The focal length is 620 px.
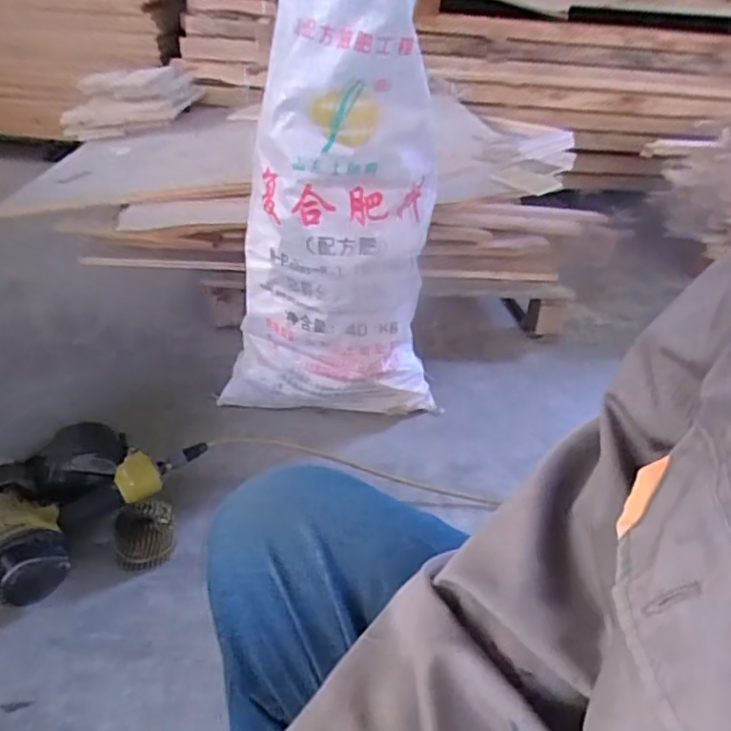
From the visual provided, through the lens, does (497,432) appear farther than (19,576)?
Yes

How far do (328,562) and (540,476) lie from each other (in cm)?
16.8

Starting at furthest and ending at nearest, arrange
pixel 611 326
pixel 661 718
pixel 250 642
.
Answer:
pixel 611 326 → pixel 250 642 → pixel 661 718

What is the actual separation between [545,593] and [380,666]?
0.098 meters

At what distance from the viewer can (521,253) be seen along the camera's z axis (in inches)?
63.98

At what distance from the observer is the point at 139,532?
94.9cm

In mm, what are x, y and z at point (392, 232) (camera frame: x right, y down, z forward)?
(46, -230, 1103)

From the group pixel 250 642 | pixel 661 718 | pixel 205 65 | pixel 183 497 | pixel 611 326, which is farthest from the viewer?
pixel 205 65

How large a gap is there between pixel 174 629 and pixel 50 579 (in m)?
0.195

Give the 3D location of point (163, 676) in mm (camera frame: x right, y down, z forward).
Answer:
(-280, 431, 824)

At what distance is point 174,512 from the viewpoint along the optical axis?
1.028 metres

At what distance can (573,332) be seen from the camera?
1830mm

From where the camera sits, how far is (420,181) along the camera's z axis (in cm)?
115.6

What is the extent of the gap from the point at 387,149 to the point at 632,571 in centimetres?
93.1

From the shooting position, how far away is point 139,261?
1.535 meters

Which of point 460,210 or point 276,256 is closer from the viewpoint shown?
point 276,256

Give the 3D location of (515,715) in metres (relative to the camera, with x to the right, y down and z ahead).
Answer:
(0.069, 0.162, 0.279)

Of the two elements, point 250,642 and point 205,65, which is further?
point 205,65

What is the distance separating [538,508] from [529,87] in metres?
2.502

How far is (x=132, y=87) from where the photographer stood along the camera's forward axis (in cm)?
189.3

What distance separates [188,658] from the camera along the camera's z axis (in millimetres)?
848

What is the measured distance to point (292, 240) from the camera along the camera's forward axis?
1.091 m

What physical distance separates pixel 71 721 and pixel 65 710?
0.020 m
